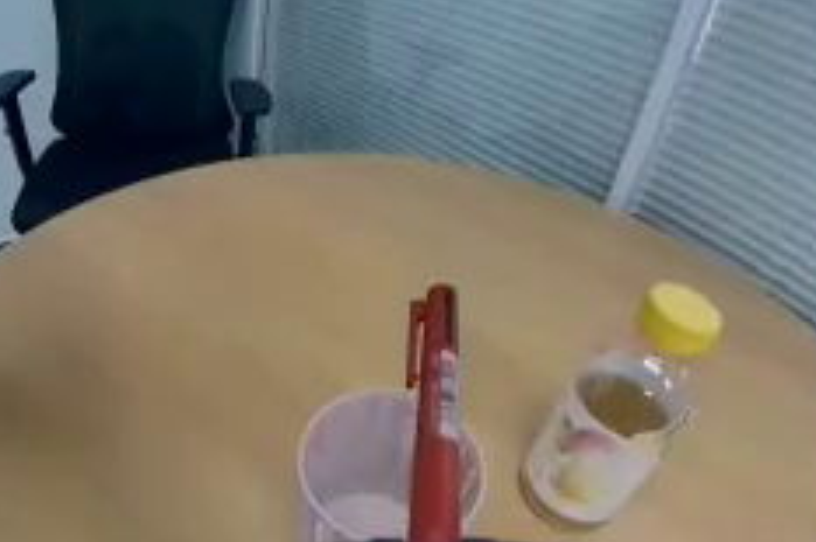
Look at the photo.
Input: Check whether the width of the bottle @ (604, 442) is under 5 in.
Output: yes
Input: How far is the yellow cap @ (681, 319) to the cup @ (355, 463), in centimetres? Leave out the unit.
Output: 19.0
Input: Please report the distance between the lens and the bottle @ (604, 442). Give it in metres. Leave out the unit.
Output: 0.272
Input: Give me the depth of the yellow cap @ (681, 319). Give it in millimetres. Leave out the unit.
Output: 243
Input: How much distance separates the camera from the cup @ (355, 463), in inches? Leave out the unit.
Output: 11.3
